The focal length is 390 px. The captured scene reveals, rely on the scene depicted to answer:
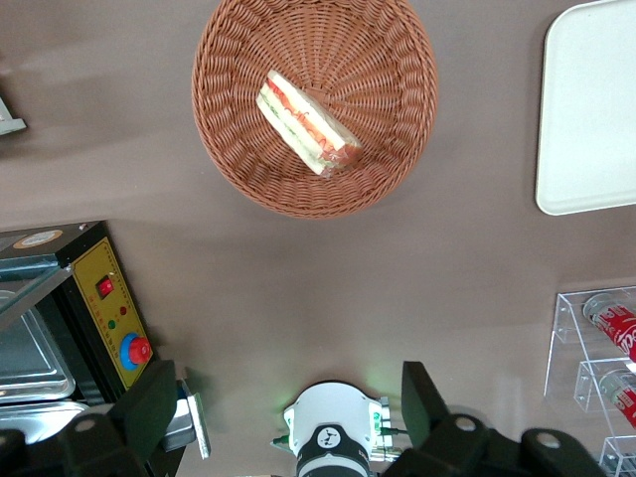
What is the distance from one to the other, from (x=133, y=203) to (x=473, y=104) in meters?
0.502

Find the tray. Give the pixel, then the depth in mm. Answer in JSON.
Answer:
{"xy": [586, 109], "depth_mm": 502}

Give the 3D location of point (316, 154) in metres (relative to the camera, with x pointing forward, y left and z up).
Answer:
(0.416, 0.005, 0.096)

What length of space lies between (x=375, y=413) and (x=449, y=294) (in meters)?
0.271

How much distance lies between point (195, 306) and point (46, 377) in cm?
22.7

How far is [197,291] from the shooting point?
641mm

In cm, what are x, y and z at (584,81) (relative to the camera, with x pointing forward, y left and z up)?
(48.7, -33.6, 20.6)

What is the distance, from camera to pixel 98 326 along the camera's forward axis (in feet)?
1.778

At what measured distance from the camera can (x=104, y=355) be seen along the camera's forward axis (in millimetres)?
552

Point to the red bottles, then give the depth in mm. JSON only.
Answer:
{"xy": [618, 343], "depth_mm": 565}

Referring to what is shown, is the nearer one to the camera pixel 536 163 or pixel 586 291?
pixel 536 163

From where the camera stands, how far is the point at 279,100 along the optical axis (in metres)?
0.452

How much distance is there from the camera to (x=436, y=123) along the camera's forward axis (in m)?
0.515

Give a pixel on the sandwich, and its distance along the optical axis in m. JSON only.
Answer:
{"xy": [305, 121], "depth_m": 0.430}

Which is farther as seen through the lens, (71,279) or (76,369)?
(76,369)

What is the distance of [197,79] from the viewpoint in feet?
1.484

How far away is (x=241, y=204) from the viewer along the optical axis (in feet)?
1.876

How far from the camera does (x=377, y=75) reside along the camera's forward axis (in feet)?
1.573

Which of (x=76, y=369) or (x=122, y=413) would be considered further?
(x=76, y=369)

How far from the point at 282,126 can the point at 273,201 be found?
10.5cm
